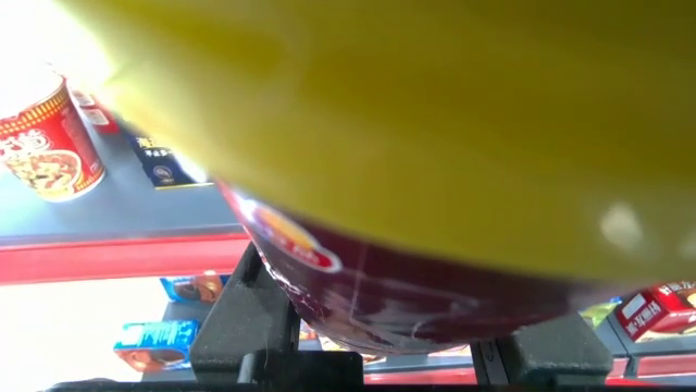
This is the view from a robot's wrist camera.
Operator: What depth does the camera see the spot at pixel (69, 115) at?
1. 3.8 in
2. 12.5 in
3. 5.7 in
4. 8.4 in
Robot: 2
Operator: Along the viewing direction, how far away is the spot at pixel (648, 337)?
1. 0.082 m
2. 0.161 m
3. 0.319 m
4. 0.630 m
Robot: 4
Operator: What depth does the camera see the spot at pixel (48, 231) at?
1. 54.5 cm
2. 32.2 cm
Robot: 2
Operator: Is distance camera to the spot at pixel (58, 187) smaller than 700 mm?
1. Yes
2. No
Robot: 1
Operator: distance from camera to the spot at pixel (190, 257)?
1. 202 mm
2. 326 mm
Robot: 2
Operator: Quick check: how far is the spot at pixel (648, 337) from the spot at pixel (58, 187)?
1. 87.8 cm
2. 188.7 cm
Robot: 1
